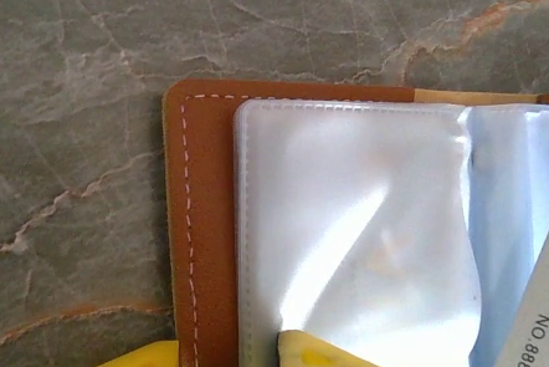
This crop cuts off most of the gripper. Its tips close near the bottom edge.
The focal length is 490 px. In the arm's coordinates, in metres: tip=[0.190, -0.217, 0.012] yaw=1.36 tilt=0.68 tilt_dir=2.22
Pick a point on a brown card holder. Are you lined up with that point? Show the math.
Brown card holder: pixel (200, 106)
Spot straight below the gripper: (234, 362)
Error right in the picture ≈ -0.006 m
Error up in the picture ≈ 0.049 m
Picture right, in the arm's axes = (cos(yaw), sin(yaw)) = (cos(1.36), sin(1.36)) = (0.209, 0.978)
Picture up, in the arm's axes = (-sin(yaw), cos(yaw)) = (-0.978, 0.209)
Move = error right · picture right + error up · picture up = -0.006 · (0.209, 0.978) + 0.049 · (-0.978, 0.209) = (-0.049, 0.004) m
New position = tip + move = (0.190, -0.217) + (-0.049, 0.004) = (0.141, -0.213) m
Distance to move = √((-0.049)² + 0.004²) = 0.049 m
Lined up (within 0.02 m)? 0.049 ≥ 0.02, so no
